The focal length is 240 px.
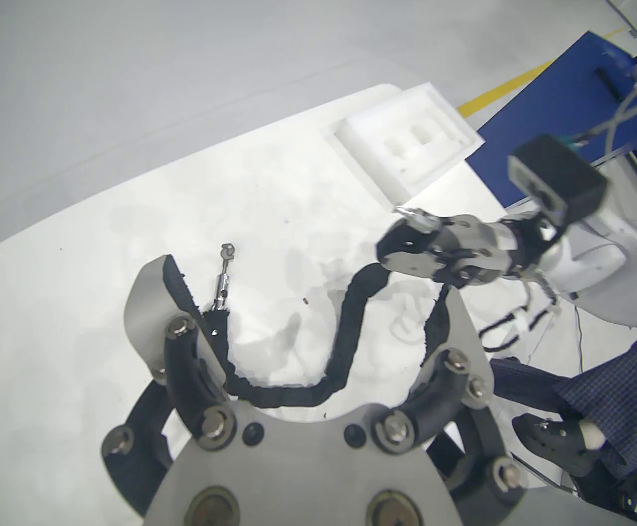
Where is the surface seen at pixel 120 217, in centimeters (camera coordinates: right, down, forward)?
(-27.2, -7.4, 34.1)

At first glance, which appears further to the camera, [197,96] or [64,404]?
[197,96]

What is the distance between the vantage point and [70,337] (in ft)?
0.93

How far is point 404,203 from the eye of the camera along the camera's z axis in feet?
1.51

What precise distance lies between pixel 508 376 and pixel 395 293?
737mm

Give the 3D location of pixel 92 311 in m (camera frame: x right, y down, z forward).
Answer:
(-0.278, 0.057, 0.299)

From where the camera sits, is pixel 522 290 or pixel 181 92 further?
pixel 181 92

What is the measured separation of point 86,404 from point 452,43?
3.36 meters

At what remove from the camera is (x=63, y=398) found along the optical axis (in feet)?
0.86

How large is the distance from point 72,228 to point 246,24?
209.0 centimetres

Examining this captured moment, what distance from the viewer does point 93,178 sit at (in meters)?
1.01

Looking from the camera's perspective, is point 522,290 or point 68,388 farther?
point 522,290

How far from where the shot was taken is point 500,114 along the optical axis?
1.05 metres

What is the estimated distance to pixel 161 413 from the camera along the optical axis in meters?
0.08

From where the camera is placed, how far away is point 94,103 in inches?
45.00

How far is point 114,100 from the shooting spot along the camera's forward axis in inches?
46.12

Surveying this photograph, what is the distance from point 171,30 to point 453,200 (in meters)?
2.06

